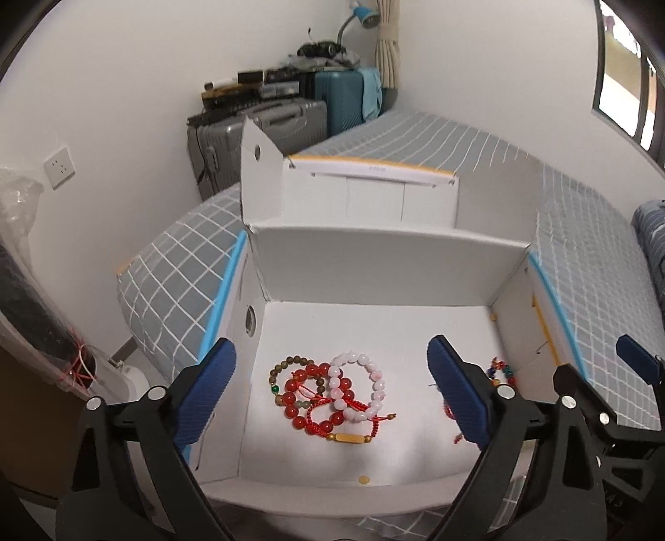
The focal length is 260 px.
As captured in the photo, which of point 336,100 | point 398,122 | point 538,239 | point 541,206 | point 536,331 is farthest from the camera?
point 398,122

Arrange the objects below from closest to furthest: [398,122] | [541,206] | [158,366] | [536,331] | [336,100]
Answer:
[536,331]
[158,366]
[541,206]
[336,100]
[398,122]

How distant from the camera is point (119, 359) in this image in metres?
0.744

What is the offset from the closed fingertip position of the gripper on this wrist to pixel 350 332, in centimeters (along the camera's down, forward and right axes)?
(3.6, 17.5, 2.4)

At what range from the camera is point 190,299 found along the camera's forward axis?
32.6 cm

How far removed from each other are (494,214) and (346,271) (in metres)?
0.259

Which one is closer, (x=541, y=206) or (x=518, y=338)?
(x=518, y=338)

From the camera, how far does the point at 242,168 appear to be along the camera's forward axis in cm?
23.0

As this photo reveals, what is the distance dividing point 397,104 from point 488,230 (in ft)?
3.590

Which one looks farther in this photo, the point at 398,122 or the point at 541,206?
the point at 398,122

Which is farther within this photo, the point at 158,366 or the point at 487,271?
the point at 158,366

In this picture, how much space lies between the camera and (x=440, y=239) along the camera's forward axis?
0.250 meters

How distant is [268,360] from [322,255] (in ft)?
0.439

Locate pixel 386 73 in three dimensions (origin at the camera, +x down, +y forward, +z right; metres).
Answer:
(-0.907, 0.875, 0.252)

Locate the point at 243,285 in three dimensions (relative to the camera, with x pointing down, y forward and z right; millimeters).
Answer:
(11, 237, -84)

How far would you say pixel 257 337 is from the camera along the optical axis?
286 millimetres

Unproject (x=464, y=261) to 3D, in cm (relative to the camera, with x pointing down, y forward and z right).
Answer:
(-1.5, 27.1, 15.6)

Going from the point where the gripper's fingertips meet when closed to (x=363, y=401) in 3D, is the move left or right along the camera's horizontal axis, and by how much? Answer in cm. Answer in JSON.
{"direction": "right", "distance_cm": 3.6}

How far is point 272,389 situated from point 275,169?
0.318 m

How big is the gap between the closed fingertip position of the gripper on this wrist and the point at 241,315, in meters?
0.132

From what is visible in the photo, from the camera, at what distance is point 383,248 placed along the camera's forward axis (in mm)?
263

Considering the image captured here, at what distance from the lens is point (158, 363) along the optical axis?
0.970ft

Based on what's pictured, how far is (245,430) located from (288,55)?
1207 mm

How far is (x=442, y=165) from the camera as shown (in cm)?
71.2

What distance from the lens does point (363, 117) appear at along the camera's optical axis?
96.3 cm

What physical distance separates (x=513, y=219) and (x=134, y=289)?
1.982 ft

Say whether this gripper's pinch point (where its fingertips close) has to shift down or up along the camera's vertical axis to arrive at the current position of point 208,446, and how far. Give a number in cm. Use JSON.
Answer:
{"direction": "down", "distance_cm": 9.0}
